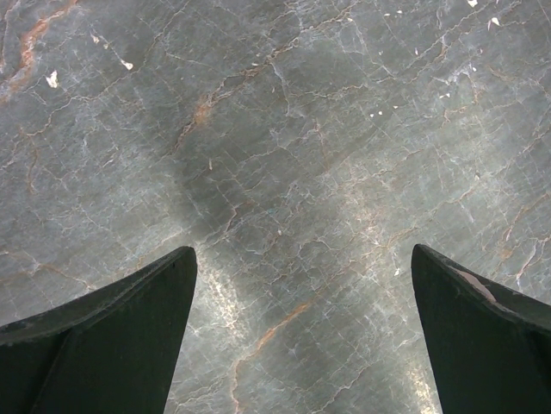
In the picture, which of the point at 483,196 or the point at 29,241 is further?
the point at 483,196

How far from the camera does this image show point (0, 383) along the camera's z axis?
0.060 m

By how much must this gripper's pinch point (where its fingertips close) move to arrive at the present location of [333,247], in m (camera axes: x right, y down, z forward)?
(0.036, 0.013, 0.147)

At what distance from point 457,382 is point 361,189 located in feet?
0.668

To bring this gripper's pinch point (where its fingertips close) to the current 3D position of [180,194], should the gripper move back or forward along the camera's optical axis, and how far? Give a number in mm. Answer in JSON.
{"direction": "forward", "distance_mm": 127}

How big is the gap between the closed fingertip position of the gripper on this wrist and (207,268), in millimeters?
152

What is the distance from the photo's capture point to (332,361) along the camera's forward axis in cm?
31.0

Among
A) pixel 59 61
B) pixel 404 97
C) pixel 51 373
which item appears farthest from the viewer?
pixel 404 97

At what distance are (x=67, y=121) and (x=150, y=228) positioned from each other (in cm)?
8.9

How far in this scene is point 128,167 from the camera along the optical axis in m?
0.268

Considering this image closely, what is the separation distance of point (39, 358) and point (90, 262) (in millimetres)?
226

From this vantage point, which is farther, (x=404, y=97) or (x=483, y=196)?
(x=483, y=196)

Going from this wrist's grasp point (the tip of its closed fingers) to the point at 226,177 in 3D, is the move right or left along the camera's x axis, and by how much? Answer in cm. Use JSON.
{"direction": "left", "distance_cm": 4.6}

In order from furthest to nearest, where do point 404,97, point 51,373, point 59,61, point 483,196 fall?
point 483,196
point 404,97
point 59,61
point 51,373

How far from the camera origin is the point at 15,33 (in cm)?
24.9

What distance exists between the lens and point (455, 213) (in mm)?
307

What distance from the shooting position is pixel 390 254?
304mm

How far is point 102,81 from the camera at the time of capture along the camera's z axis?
25.9cm

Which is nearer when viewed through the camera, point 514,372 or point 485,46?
point 514,372

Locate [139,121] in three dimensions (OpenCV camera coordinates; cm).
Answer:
(-9.4, -5.9, 26.5)

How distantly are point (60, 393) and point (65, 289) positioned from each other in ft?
0.755

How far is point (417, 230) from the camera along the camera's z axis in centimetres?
30.4

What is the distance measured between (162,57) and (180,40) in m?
0.017

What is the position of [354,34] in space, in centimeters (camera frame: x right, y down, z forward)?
(5.9, -12.9, 27.5)

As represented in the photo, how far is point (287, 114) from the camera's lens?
0.910ft

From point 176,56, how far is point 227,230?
0.127 metres

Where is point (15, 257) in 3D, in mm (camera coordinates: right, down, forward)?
(-176, 34, 267)
